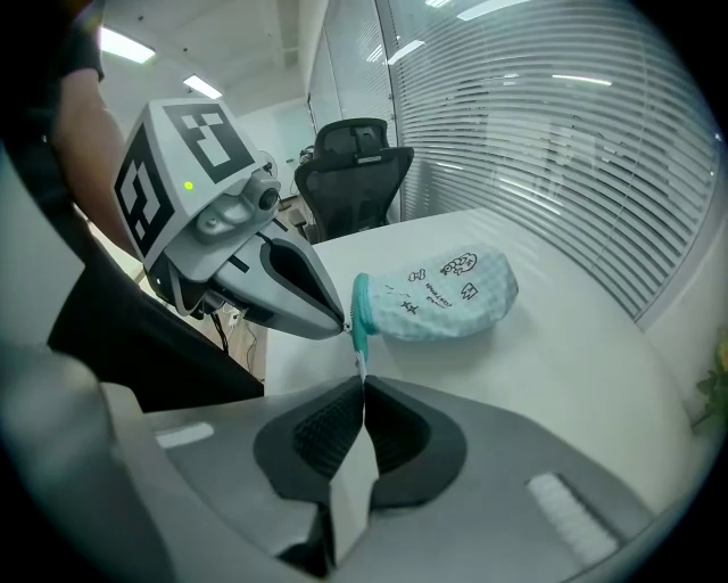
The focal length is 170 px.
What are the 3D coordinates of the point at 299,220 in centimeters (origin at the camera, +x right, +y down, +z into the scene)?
(-40.0, -43.3, 96.6)

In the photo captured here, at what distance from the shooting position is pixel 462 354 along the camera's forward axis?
173 millimetres

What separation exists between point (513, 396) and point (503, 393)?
0.01 m

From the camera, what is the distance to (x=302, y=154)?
174.6cm

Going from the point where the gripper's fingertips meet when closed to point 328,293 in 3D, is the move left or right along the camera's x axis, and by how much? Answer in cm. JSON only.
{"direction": "left", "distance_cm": 2.7}

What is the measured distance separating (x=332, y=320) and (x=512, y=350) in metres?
0.21

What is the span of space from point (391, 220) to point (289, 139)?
4.07 metres

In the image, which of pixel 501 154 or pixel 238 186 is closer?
pixel 238 186

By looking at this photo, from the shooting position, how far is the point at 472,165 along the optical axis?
1.434 feet

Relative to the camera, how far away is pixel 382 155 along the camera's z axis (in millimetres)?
544

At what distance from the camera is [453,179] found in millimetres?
542

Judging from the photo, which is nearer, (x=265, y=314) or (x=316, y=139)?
(x=265, y=314)

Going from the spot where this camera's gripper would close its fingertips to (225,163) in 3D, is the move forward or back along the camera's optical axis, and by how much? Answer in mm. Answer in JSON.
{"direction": "back", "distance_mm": 29}

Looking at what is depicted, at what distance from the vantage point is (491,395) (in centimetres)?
13.6

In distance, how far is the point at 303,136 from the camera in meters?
3.04

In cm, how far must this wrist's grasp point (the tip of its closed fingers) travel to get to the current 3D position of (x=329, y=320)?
5.0

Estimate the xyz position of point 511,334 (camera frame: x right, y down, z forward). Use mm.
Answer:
(185, 54, 177)

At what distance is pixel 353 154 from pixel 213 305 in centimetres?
62.9

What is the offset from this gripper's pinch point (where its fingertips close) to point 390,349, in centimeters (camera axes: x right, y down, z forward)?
(3.6, 1.3, 8.4)

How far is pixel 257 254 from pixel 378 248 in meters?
0.26

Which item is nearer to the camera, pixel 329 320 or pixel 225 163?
pixel 225 163

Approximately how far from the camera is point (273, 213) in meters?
0.13

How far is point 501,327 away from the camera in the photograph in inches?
7.35

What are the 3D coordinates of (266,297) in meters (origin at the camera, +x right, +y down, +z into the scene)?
(-0.065, 0.004, 0.104)

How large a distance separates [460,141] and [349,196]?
47.5cm

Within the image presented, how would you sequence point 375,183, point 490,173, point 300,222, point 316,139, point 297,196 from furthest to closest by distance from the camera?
point 297,196 > point 300,222 > point 375,183 > point 316,139 > point 490,173

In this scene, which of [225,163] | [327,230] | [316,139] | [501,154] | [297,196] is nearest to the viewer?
[225,163]
